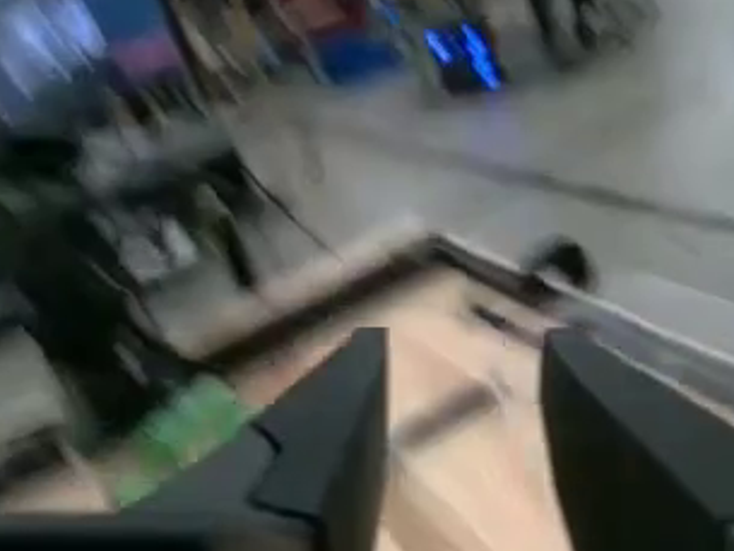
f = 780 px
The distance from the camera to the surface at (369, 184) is 173.1 inches.
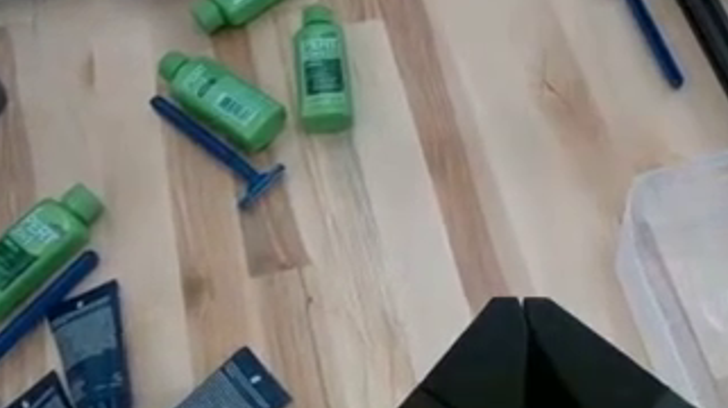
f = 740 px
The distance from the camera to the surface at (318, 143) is 21.0 inches.
